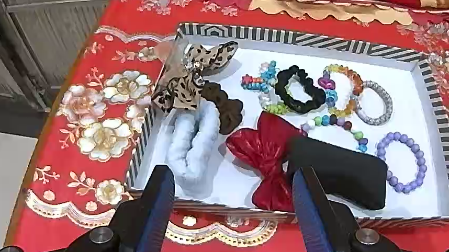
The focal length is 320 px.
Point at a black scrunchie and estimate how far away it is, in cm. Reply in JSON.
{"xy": [318, 98], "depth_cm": 35.6}
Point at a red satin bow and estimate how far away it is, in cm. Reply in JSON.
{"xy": [260, 148], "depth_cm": 30.8}
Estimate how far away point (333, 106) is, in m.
0.363
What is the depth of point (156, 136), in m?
0.342
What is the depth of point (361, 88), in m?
0.373
